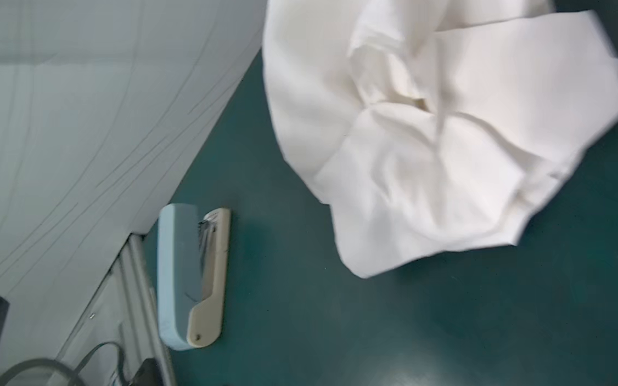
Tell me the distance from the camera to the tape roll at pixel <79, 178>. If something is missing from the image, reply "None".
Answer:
None
How far does the spot at <343, 275> lie from the point of view of this shot?
Answer:
around 13.4in
depth from camera for the spot at <207, 185>
Answer:
around 22.4in
Point to the stapler. If something is missing from the image, reply "None".
Answer:
<192, 274>
